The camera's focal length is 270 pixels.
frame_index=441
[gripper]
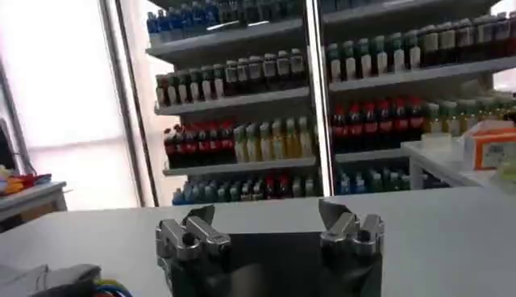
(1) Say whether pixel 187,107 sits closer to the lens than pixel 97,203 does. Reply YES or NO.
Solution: YES
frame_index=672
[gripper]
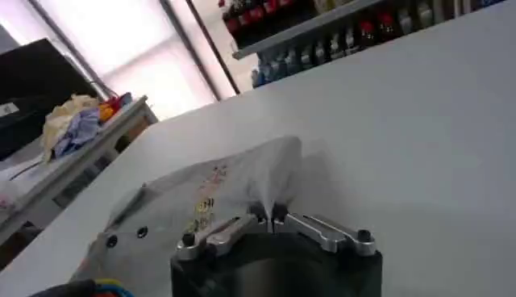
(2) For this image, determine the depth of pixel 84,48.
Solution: 2.45 m
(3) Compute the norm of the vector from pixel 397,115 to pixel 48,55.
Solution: 1.55 m
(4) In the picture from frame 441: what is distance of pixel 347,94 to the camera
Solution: 1.55 m
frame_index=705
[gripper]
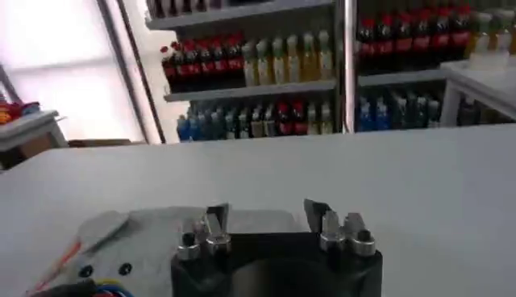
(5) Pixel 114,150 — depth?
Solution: 0.66 m
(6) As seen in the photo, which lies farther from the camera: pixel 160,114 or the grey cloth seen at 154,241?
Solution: pixel 160,114
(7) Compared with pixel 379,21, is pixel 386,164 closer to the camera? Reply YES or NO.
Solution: YES
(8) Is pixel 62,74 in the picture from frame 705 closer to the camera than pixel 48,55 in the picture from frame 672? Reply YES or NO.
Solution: NO
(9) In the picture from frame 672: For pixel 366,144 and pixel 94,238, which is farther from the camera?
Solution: pixel 94,238
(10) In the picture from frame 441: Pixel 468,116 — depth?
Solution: 1.23 m
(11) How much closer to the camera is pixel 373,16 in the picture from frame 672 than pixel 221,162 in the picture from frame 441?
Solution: 0.32 m
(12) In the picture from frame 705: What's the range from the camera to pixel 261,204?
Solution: 0.39 m
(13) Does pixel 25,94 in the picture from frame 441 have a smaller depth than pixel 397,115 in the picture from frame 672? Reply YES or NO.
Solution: NO
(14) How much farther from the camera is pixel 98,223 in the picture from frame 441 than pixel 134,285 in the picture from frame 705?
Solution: 0.40 m
